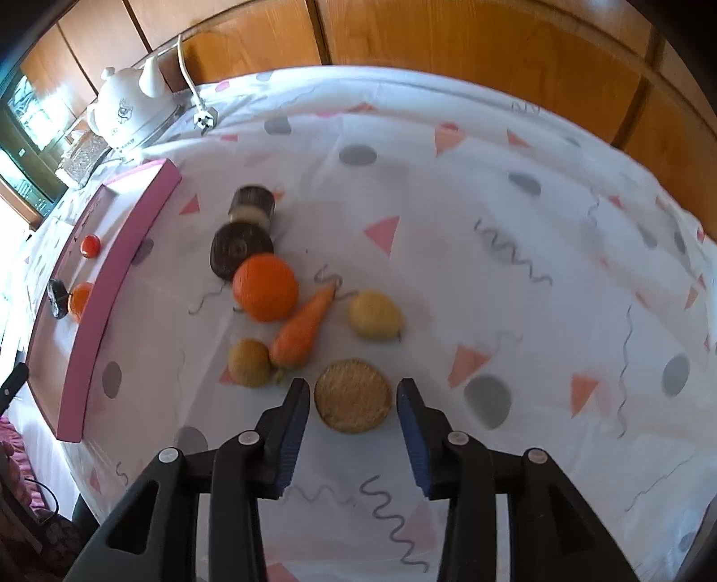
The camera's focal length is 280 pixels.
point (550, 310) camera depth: 6 in
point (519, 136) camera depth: 8 in
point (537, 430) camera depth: 5 in
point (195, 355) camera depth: 6 in
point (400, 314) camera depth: 6 in
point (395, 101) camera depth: 9 in
